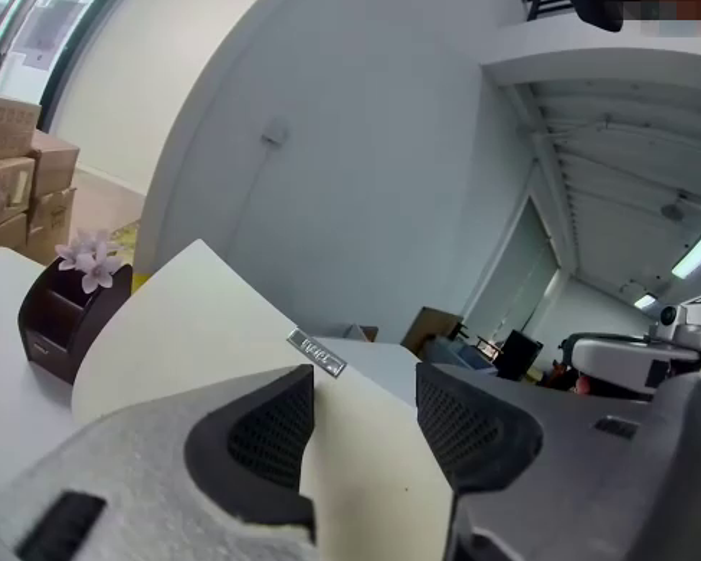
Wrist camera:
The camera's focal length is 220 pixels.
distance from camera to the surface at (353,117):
79.2 cm
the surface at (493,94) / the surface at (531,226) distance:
193.2 cm
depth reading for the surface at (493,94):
98.2 cm
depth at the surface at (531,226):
220.8 cm
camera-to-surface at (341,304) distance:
121.6 cm
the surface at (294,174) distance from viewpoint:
82.0 cm
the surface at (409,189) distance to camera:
106.8 cm
